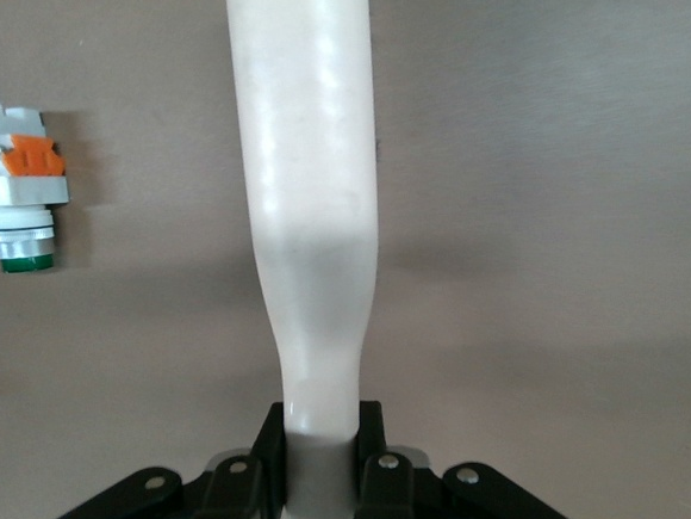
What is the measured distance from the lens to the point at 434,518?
0.345 feet

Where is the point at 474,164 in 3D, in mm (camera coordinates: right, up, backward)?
(58, 43, -206)

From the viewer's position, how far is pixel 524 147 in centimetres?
20.1

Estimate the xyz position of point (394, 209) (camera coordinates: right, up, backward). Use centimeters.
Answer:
(2.3, 2.4, -21.7)

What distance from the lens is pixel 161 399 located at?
263mm

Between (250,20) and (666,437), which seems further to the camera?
(666,437)

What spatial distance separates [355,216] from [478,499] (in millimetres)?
75

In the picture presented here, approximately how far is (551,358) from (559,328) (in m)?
0.015

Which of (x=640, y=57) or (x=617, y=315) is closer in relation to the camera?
(x=640, y=57)

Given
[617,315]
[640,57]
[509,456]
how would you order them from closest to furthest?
[640,57], [617,315], [509,456]

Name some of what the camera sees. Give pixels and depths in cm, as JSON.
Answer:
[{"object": "beige brush", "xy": [312, 210], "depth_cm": 12.5}, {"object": "whitish-grey component", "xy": [19, 187], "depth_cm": 22.6}]

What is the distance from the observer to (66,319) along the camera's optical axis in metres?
0.266

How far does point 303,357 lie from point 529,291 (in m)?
0.125

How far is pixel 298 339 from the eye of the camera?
0.135 m

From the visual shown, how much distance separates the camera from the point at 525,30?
19.3cm

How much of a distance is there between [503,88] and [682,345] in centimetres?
14.1

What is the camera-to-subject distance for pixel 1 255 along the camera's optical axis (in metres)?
0.237

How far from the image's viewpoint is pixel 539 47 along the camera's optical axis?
193mm
